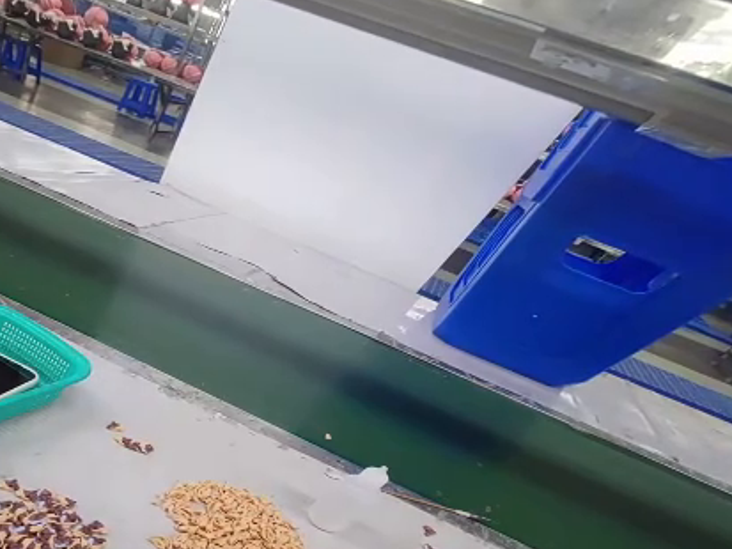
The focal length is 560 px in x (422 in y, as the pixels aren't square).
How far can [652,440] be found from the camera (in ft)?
3.415

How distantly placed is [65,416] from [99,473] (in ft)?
0.264

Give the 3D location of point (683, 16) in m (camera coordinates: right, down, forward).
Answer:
(0.160, -0.176, 0.427)

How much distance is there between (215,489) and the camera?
1.332ft

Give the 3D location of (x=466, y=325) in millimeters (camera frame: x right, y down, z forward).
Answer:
(168, 126, 1082)

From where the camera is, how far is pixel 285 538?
38.3 centimetres

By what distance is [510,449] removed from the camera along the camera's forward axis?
0.761 m

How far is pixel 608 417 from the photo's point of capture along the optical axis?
1066 millimetres

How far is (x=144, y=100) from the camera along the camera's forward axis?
5332mm

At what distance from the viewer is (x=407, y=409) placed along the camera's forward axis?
2.399 ft

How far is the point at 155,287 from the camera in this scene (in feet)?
2.505

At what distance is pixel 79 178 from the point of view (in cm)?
111.1

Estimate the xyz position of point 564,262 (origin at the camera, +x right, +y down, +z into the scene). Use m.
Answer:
(0.294, -0.009, 1.044)
